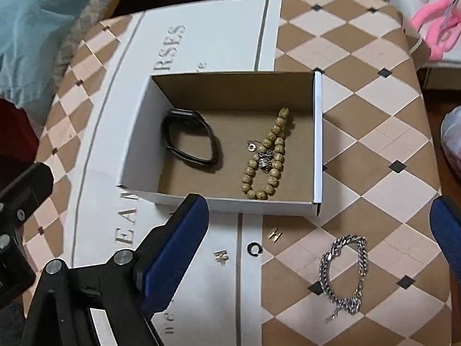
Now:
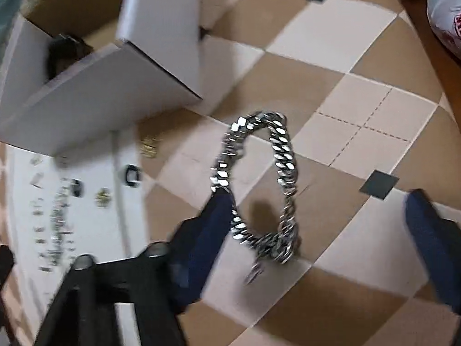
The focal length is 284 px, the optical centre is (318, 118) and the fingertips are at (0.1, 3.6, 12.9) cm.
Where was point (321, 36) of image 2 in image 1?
[394, 196]
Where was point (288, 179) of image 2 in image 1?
[363, 272]
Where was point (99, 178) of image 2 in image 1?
[220, 242]
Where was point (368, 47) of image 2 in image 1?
[418, 210]
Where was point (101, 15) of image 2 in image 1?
[224, 106]
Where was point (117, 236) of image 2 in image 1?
[233, 285]
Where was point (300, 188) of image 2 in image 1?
[367, 277]
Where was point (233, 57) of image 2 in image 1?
[340, 192]
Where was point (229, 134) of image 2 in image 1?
[335, 243]
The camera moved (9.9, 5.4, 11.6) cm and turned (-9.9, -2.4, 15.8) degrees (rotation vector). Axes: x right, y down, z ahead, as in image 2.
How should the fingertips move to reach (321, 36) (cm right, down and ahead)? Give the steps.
In image 1: (394, 196)
Lens distortion: too large to triangulate
Estimated depth ≈ 16.1 cm
Right of the camera ≈ 0.2 cm
Down from the camera ≈ -4.8 cm
From the fingertips = (right, down, depth) - fingertips = (0.2, -4.8, 16.1) - (0.1, 3.6, 12.9) = (0.1, -8.4, 3.2) cm
Would closing now pinch that exact spot? no
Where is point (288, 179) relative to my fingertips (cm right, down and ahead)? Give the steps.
In image 1: (363, 272)
Lens distortion: too large to triangulate
Estimated depth ≈ 13.9 cm
Right of the camera = (x - centre x) × depth / focal length = (288 - 318) × 13.9 / 284 = -1.5 cm
Down from the camera = (y - centre y) × depth / focal length = (179 - 118) × 13.9 / 284 = 3.0 cm
From the fingertips = (right, down, depth) - fingertips = (-1.5, 3.0, 13.9) - (0.1, 3.6, 12.9) = (-1.6, -0.6, 1.0) cm
Would closing now pinch that exact spot? maybe
